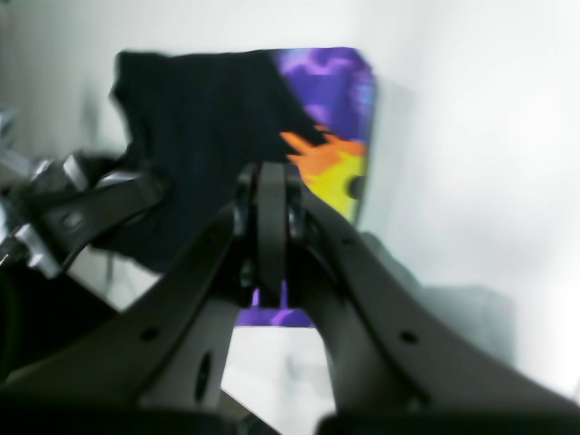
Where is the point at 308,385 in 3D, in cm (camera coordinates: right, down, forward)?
(1.3, 12.0, 23.6)

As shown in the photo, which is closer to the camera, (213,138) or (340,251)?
(340,251)

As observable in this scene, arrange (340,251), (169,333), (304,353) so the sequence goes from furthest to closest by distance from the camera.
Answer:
(304,353) → (340,251) → (169,333)

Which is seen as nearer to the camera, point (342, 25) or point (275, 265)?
point (275, 265)

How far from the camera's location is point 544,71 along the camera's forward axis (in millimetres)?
164

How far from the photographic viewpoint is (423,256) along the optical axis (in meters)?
0.194

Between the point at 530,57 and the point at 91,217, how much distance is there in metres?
0.331

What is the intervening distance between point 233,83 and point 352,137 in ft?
0.362

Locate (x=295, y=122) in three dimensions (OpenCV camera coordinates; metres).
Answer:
(0.003, -0.062, 0.218)

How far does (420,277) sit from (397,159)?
7.0 cm

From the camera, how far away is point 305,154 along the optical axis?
215mm

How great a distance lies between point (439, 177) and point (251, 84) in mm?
141

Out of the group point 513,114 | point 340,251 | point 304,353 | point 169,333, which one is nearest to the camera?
point 169,333

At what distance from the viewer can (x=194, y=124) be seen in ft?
0.928

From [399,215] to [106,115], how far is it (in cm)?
34.7

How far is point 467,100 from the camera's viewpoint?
0.182 metres

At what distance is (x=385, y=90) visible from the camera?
0.205 metres

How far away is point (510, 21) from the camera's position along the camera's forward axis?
6.71 inches

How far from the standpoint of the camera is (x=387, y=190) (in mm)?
205

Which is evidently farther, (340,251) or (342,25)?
(342,25)

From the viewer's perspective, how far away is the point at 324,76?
205mm

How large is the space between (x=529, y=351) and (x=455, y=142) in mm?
113

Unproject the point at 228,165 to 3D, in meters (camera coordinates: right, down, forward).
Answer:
(-0.050, -0.042, 0.268)
